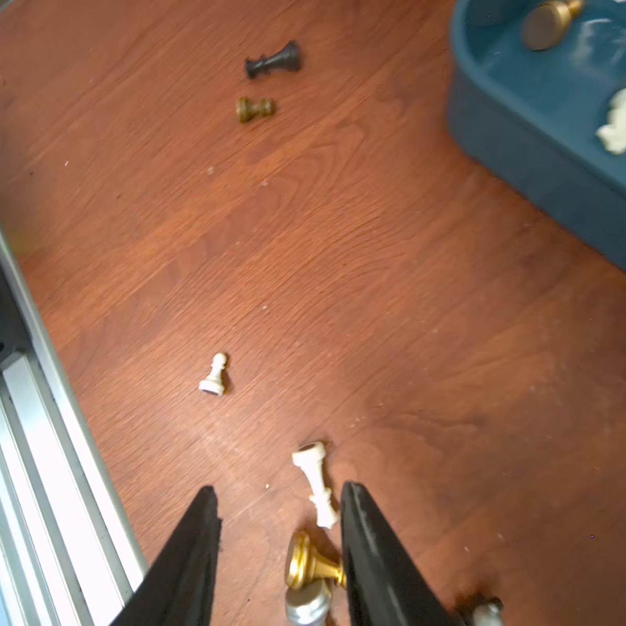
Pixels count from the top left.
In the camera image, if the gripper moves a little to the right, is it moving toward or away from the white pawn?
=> away from
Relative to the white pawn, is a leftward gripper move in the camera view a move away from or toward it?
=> toward
